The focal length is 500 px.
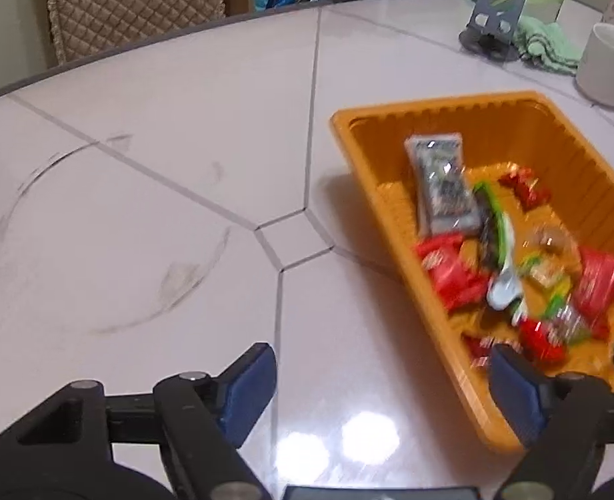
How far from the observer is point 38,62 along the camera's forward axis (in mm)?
1247

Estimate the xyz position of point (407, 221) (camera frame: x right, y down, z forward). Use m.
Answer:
(0.080, -0.023, 0.393)

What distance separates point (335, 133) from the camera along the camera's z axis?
362 mm

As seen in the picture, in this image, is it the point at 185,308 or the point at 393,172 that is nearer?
the point at 185,308

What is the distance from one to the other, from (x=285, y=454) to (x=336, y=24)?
1.747 ft

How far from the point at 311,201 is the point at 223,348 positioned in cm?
14.8

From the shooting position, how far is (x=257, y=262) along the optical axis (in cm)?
37.2

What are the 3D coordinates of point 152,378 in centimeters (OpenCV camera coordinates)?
(-10.4, 8.4, 31.2)

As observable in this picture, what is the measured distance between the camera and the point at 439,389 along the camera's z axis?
31.0cm

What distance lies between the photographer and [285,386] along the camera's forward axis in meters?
0.312

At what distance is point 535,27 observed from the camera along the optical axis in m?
0.565

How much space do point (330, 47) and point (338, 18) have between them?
0.283 ft

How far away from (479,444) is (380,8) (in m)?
0.596

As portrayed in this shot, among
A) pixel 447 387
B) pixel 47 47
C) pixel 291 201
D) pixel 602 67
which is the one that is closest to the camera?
pixel 447 387

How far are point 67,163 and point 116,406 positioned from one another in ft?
1.329

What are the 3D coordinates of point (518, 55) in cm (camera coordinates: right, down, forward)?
(27.7, -26.1, 58.6)

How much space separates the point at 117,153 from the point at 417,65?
354mm

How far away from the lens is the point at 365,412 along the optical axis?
0.301 m

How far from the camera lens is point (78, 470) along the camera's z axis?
0.065m

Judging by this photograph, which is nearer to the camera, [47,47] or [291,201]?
[291,201]

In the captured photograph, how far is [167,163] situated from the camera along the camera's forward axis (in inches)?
17.13

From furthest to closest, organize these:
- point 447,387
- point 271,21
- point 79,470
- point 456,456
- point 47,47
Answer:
1. point 47,47
2. point 271,21
3. point 447,387
4. point 456,456
5. point 79,470
